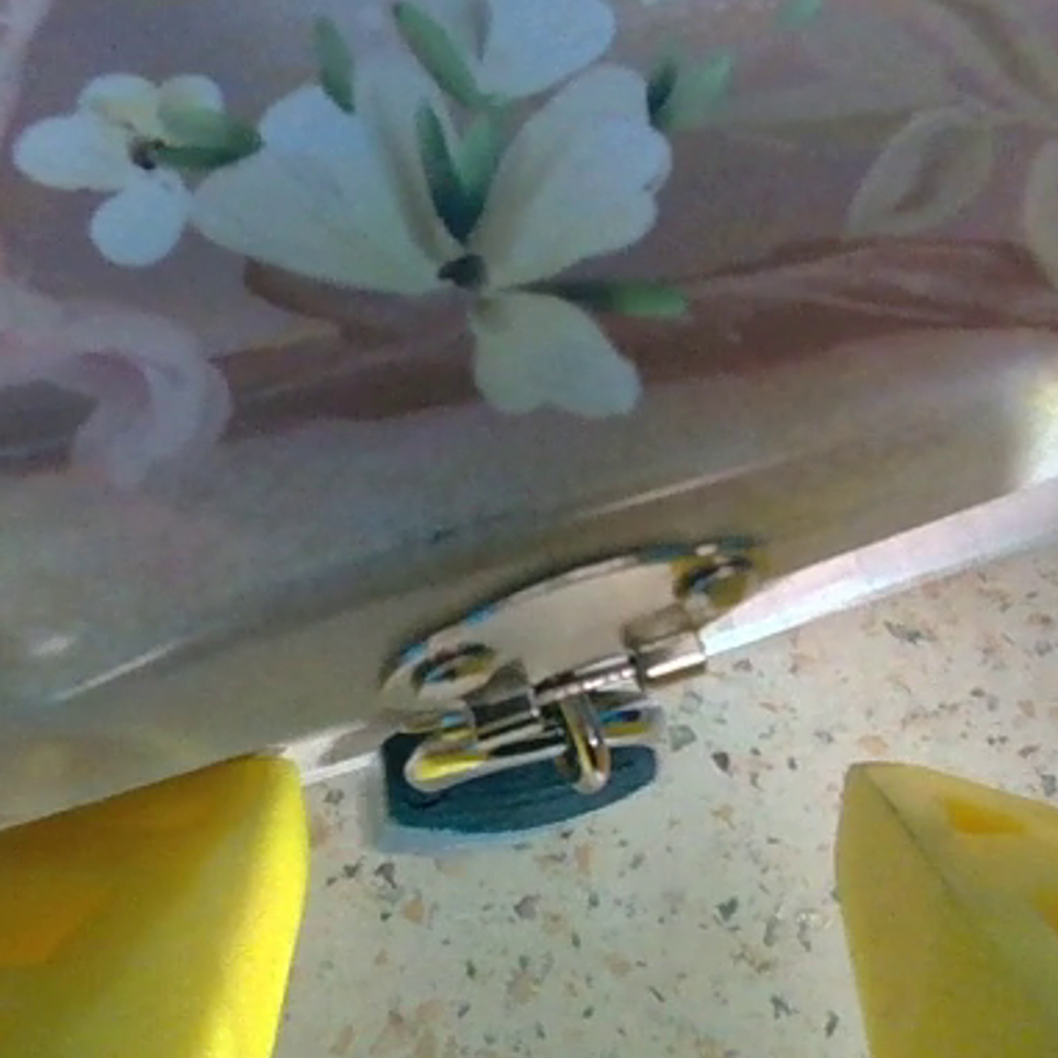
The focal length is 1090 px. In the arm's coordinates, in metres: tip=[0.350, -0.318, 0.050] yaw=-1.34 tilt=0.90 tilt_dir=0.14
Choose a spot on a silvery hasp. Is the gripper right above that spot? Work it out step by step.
Silvery hasp: pixel (556, 651)
Where the gripper would land: (534, 842)
Offset right in the picture ~ -0.004 m
Offset up in the picture ~ 0.007 m
Picture right, in the arm's axes = (cos(yaw), sin(yaw)) = (cos(-1.34), sin(-1.34)) = (0.229, -0.973)
Picture up, in the arm's axes = (-sin(yaw), cos(yaw)) = (0.973, 0.229)
Move = offset right * picture right + offset up * picture up = -0.004 * (0.229, -0.973) + 0.007 * (0.973, 0.229) = (0.006, 0.005) m
Goal = tip + move = (0.350, -0.318) + (0.006, 0.005) = (0.356, -0.313) m
Distance to move = sqrt(0.006**2 + 0.005**2) = 0.008 m
Lined up (within 0.02 m)? 0.008 < 0.02, so yes
